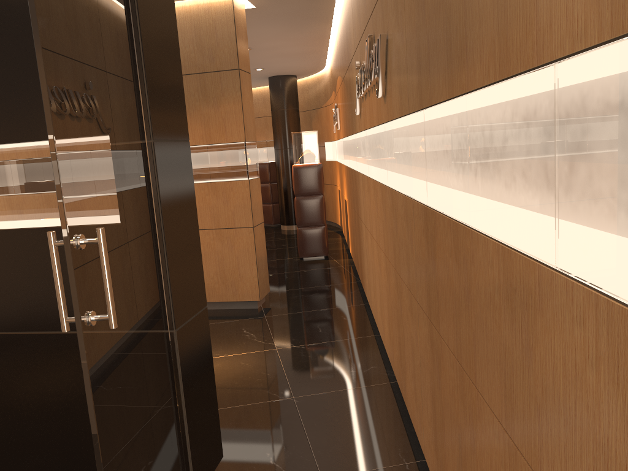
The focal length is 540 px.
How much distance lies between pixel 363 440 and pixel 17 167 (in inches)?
93.6

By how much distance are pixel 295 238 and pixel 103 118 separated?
29.3 ft

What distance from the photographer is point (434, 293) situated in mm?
2276

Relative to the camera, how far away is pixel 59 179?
1.56 metres

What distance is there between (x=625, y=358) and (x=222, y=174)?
5.31 meters

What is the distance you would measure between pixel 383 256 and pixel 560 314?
2.94 meters

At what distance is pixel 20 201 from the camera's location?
2576 millimetres

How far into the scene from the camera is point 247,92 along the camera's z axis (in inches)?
232

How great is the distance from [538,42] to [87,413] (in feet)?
8.49

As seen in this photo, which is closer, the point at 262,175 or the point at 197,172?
the point at 197,172

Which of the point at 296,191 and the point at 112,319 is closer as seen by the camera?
the point at 112,319

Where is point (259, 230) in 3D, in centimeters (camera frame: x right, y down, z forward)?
(-61, -6, 612)

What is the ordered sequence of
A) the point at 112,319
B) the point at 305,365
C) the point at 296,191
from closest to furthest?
the point at 112,319, the point at 305,365, the point at 296,191

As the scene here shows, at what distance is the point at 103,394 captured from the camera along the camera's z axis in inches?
68.9

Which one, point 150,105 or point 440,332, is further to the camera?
point 150,105

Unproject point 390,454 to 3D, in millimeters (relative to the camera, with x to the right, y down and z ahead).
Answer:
(433, 1230, 3060)

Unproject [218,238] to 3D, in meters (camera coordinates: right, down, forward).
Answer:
(-1.06, 0.03, 6.01)

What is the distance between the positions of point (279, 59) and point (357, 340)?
20.5ft

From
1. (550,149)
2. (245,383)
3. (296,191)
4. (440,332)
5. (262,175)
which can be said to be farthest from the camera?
(262,175)

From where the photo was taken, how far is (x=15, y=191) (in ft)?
8.43

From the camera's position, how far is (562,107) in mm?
1014

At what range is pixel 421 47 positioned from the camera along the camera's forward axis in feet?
7.15

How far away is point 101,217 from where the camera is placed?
6.03ft
